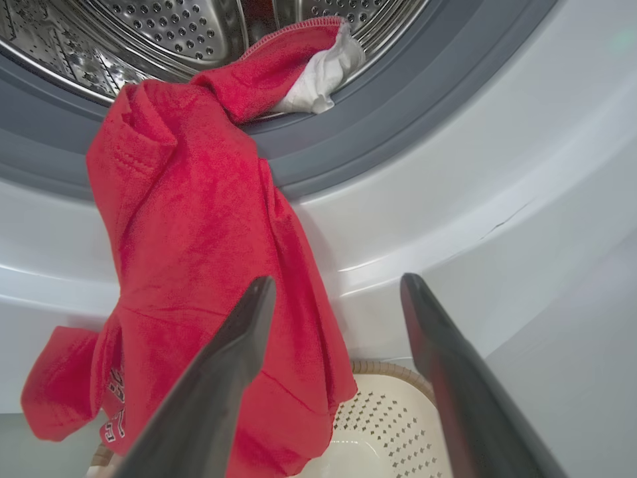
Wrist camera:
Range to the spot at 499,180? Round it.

18 cm

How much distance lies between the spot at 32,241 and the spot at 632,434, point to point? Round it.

71 cm

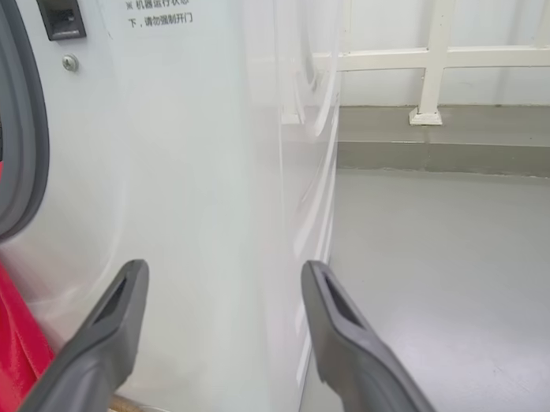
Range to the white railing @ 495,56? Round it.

96 cm

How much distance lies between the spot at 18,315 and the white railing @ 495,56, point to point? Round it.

106 cm

